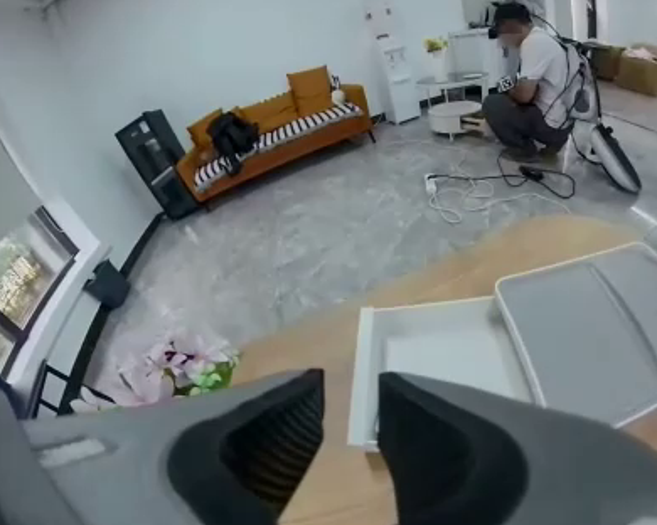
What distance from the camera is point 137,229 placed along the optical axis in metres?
2.323

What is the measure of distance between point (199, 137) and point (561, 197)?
2.973 meters

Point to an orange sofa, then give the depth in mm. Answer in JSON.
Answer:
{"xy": [282, 127], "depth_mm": 2205}

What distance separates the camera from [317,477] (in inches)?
10.53

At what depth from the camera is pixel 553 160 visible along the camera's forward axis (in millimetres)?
1210

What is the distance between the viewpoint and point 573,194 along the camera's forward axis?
979 mm

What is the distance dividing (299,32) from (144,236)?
2621 millimetres

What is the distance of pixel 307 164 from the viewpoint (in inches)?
92.89

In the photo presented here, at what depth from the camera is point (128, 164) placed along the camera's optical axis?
2293 millimetres

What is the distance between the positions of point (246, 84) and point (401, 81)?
1604mm

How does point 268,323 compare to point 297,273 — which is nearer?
point 268,323

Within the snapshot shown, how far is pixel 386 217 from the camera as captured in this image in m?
1.362

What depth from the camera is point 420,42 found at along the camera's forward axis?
2156 mm

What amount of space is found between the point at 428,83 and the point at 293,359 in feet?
6.922

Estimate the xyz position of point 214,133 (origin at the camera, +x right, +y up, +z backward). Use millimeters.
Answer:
(-972, 1070, -1902)

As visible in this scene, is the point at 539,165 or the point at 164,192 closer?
the point at 539,165

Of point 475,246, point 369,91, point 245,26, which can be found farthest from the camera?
point 369,91

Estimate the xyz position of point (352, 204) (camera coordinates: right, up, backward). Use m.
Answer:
(0.154, 0.370, -1.575)
